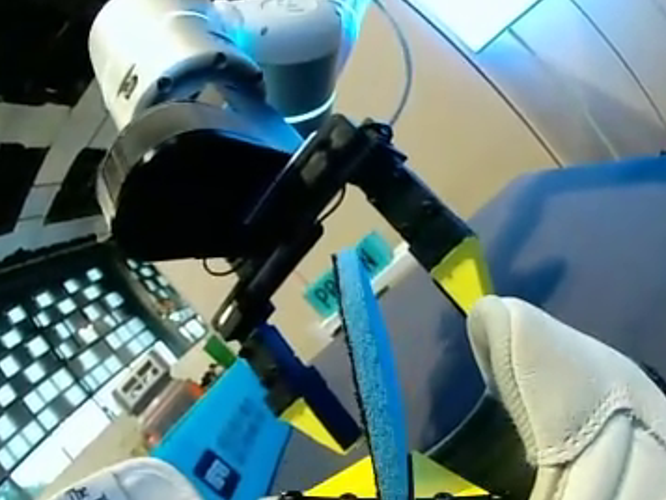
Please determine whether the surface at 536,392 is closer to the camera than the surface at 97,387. yes
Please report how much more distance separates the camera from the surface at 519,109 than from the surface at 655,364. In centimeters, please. 170 cm
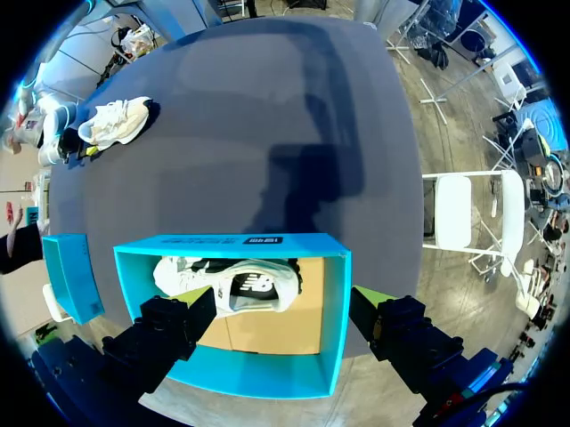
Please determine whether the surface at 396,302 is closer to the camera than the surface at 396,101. yes
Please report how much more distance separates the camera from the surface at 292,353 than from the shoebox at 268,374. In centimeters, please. 7 cm
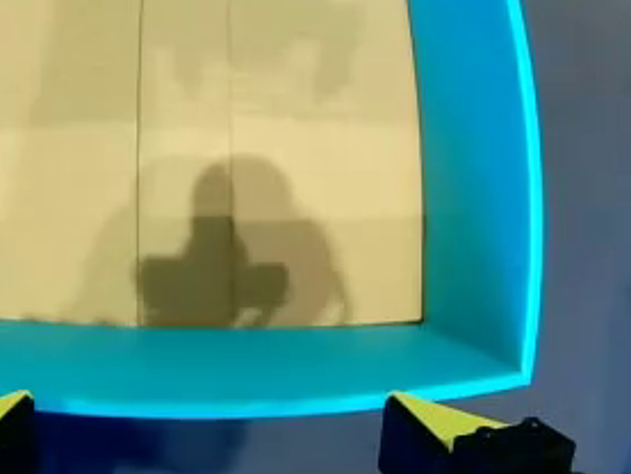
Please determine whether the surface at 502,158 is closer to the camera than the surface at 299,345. yes
